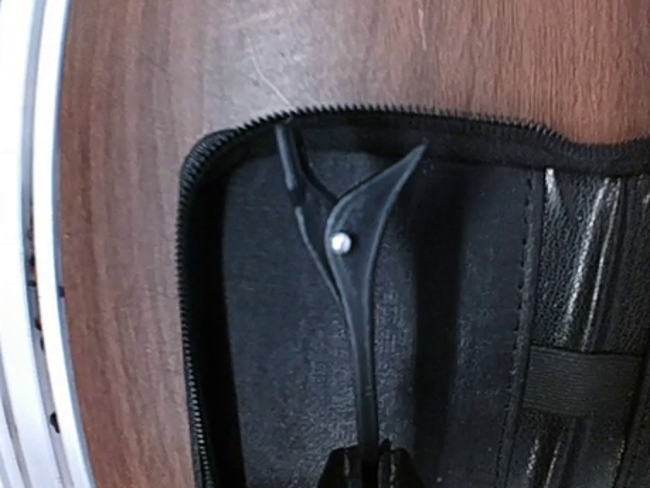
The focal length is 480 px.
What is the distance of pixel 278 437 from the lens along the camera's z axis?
123 mm

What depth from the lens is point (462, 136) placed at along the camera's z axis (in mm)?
102

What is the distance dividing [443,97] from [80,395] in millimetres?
158

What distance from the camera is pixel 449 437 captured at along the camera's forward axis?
116mm

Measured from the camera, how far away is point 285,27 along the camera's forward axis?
0.394 ft

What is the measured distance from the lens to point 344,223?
85 millimetres

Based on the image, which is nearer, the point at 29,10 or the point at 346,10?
the point at 346,10

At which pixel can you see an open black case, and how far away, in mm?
(469, 285), 110 mm

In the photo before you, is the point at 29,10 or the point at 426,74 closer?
the point at 426,74

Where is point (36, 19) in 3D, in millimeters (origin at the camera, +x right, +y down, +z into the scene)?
(-109, -80, 143)

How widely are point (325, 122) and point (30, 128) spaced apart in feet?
0.383

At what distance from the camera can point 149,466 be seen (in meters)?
0.153

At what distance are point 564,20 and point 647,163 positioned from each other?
4.2cm

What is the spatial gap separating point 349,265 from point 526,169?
1.96 inches

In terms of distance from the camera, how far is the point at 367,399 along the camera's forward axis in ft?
0.286

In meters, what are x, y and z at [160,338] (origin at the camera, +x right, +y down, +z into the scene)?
(-0.051, 0.030, 0.143)

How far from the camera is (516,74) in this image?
10.7cm

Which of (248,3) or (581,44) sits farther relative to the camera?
(248,3)
